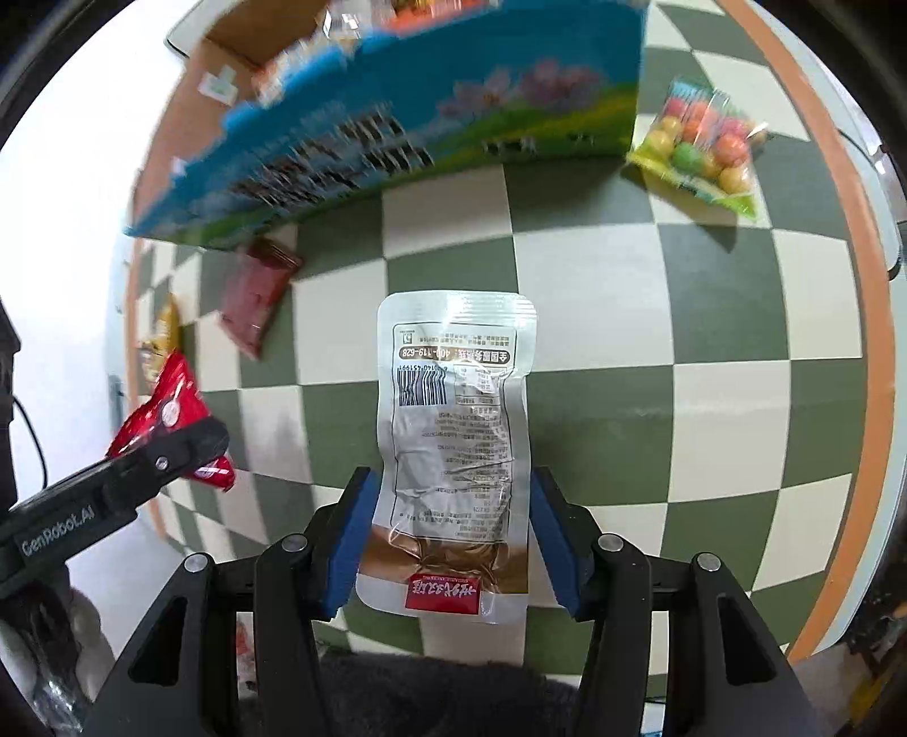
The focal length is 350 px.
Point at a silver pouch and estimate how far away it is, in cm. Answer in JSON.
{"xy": [453, 430], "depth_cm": 11.9}
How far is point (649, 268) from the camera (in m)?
0.145
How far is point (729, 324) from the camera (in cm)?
13.2
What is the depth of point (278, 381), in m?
0.235
